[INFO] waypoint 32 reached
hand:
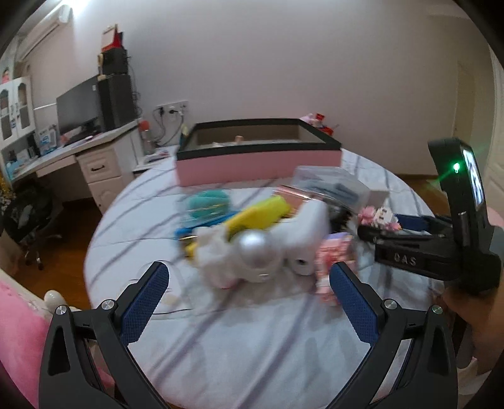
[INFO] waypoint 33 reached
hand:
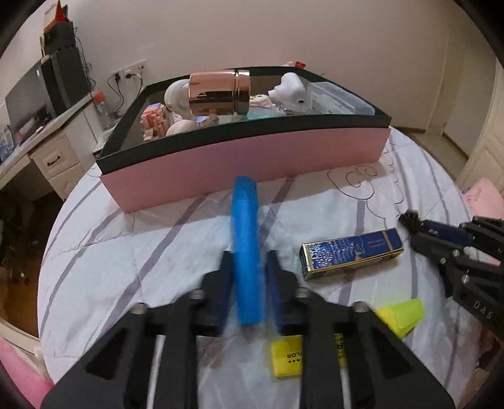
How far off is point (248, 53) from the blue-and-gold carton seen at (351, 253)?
Approximately 132.0 cm

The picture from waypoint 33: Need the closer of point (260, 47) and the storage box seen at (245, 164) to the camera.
The storage box seen at (245, 164)

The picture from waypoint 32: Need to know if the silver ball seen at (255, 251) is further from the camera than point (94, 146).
No

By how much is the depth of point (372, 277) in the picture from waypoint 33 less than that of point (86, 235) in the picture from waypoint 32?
108.5 cm

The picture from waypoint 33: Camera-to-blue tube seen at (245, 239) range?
Approximately 11.1 cm

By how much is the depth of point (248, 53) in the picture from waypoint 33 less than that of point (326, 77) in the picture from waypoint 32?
23.1 cm

